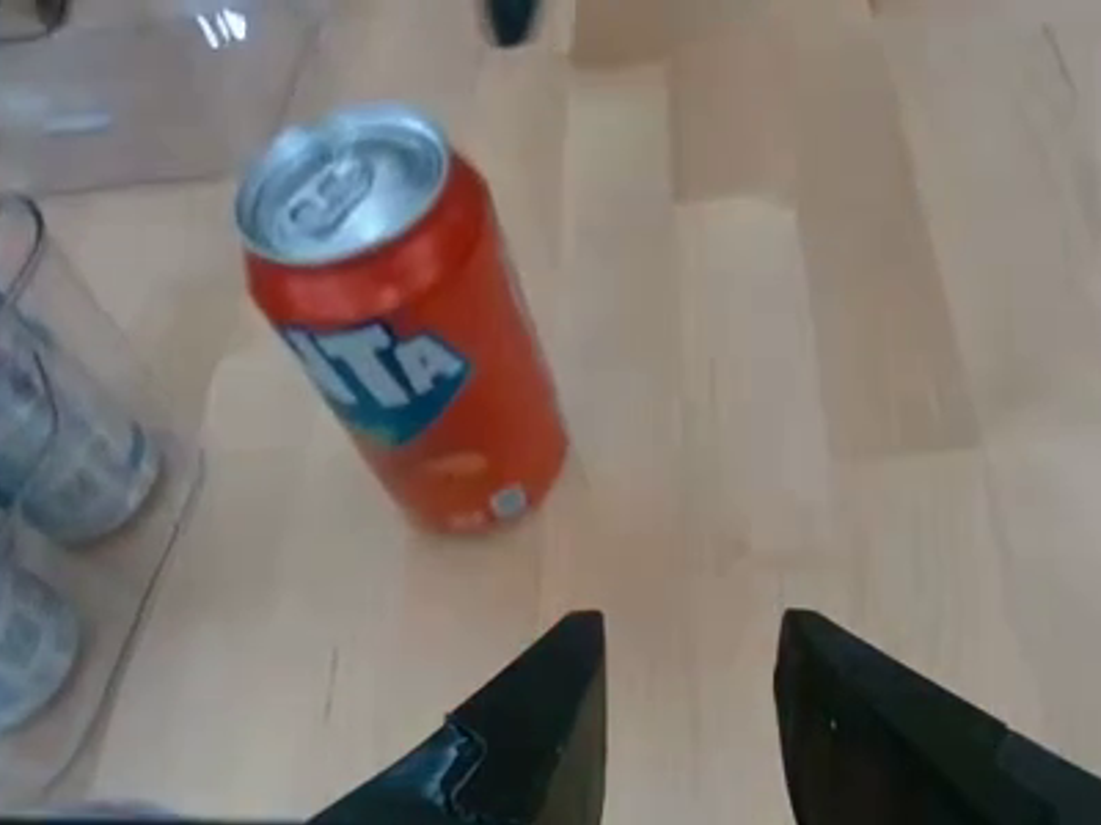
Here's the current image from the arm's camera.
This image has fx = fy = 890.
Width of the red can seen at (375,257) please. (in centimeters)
5.8
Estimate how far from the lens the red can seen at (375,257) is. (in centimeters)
19.9
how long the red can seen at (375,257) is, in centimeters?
12.4
